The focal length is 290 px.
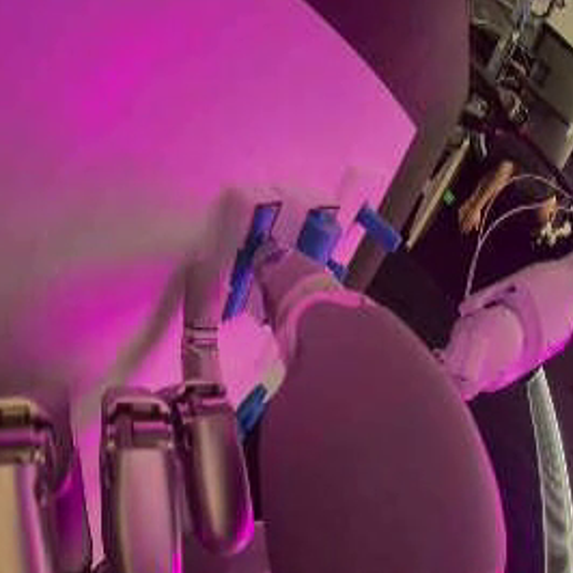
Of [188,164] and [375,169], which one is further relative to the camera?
[375,169]

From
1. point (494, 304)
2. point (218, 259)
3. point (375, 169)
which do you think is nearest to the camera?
point (218, 259)

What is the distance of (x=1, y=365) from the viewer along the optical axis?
5.9cm

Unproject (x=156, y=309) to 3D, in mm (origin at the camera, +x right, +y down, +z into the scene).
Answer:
(-55, 6, 115)

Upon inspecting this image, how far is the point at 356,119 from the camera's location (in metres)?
0.179

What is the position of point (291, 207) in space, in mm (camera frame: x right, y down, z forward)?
(3, -30, 137)

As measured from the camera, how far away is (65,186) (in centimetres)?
6.0

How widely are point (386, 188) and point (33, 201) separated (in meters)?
0.350

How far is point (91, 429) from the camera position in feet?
0.364

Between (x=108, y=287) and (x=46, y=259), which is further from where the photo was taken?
(x=108, y=287)

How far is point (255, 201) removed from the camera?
11.8 cm

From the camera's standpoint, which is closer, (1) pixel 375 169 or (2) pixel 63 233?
(2) pixel 63 233

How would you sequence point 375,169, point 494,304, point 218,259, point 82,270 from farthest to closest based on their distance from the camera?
point 494,304 > point 375,169 > point 218,259 > point 82,270

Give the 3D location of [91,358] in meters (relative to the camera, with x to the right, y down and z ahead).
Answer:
(-0.075, 0.020, 0.094)

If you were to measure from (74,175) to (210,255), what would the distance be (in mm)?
72

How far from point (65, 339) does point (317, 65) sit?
13.5 centimetres

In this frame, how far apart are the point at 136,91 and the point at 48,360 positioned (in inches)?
2.93

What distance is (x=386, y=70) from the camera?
7.08 inches

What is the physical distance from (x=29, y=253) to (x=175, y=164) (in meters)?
0.050

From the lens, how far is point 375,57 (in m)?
0.160

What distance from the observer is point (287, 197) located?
0.436ft

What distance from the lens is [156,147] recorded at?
0.080 meters
